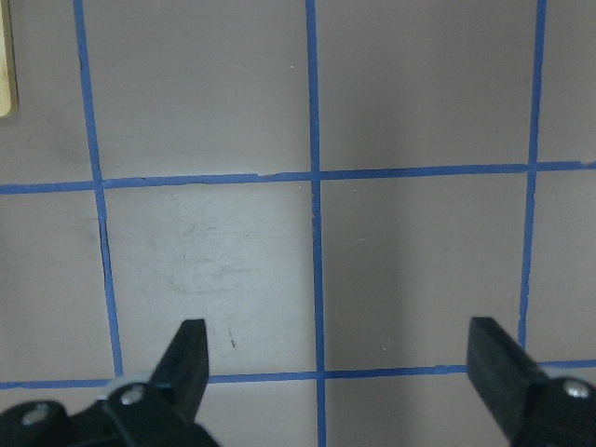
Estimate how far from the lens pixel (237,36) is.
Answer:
Roughly 463 millimeters
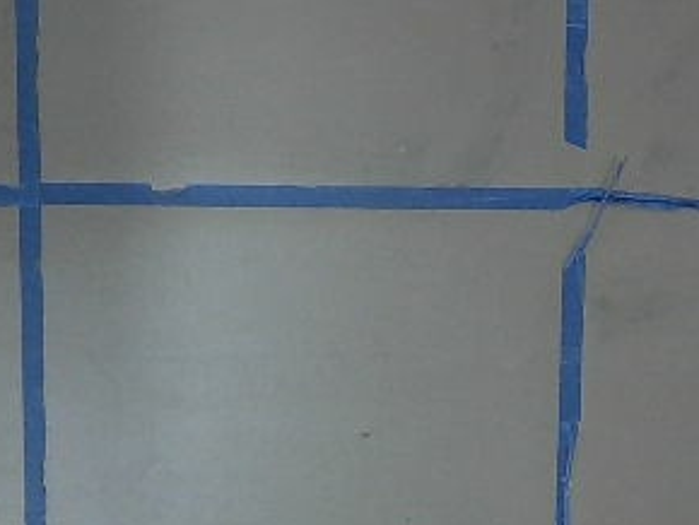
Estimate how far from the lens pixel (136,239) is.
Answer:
Roughly 515 millimeters
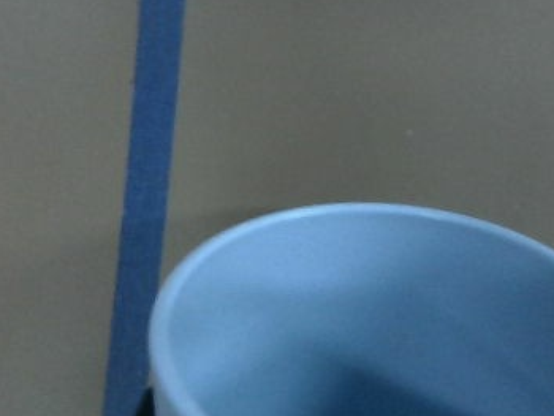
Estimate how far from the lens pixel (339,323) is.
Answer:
Roughly 160 millimeters
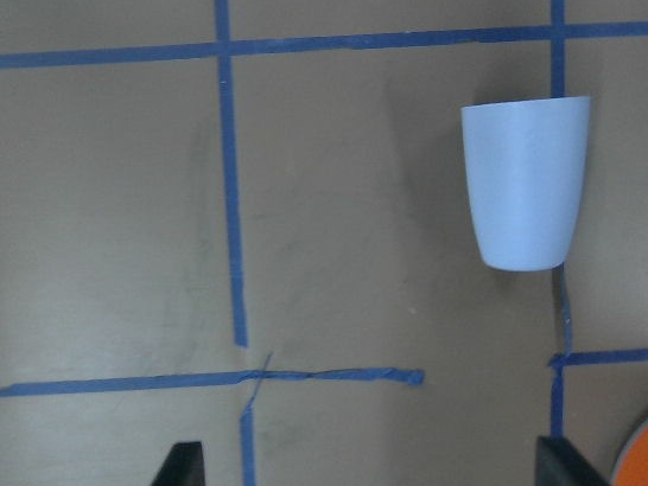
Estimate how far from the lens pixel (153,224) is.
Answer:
Roughly 400 millimeters
